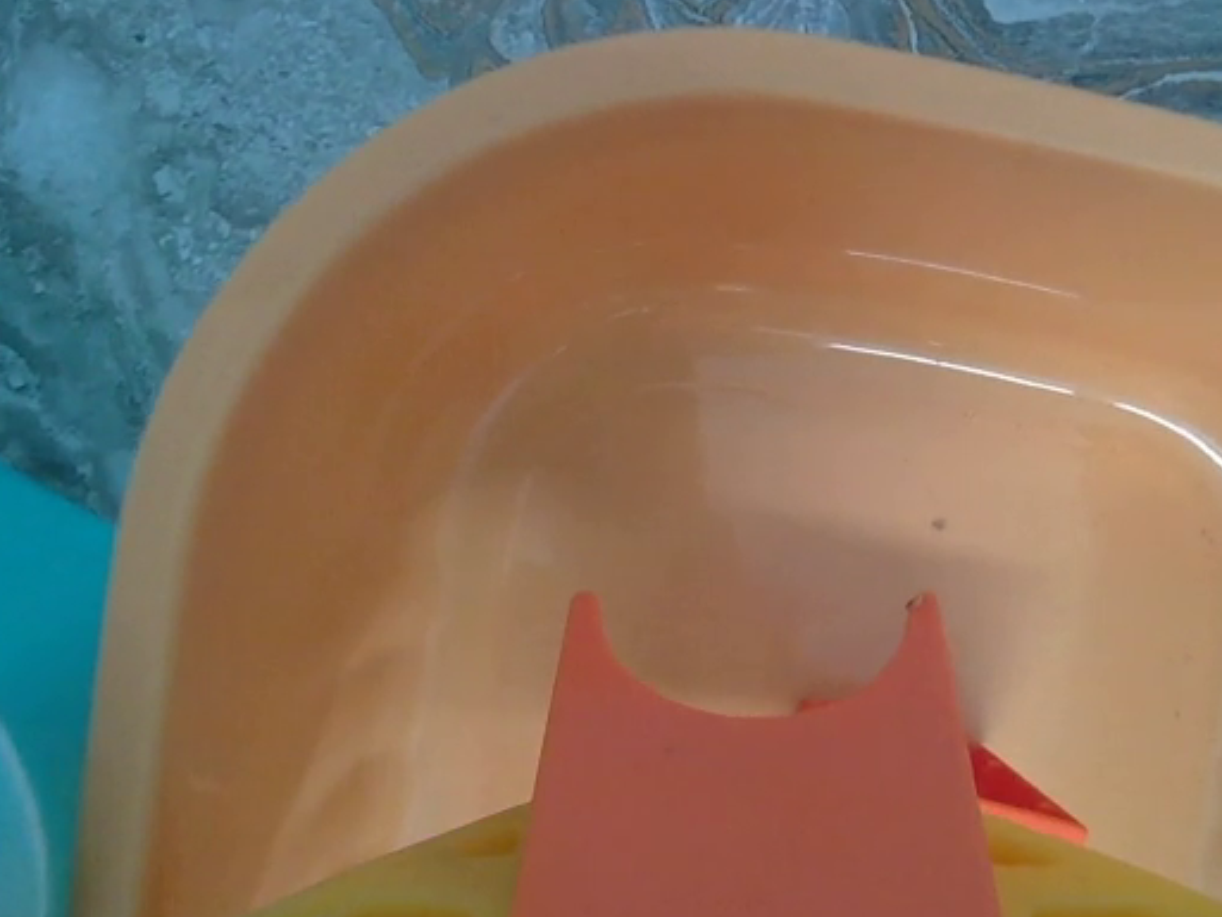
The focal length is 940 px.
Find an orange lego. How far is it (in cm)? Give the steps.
Location: (761, 896)
Opposite edges: (527, 838), (984, 838)
Size in the image = 984 - 527 = 457 px
Physical size ≈ 3.1 cm
Distance from the camera = focal length * physical size / size in the image = 940 * 3.1 / 457 = 6.4 cm
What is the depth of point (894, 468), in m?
0.14
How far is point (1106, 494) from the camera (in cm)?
14.8
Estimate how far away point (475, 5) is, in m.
0.13
